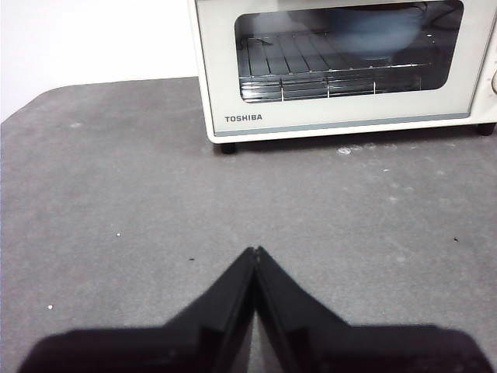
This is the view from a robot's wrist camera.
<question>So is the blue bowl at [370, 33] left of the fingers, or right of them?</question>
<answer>Right.</answer>
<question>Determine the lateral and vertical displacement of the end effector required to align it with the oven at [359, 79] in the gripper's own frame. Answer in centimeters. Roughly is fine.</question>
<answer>Right by 11 centimeters, up by 5 centimeters.</answer>
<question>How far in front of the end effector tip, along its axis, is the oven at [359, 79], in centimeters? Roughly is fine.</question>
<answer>Roughly 29 centimeters.</answer>
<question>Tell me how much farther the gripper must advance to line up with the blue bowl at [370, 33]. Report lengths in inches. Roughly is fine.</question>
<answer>Roughly 11 inches.</answer>
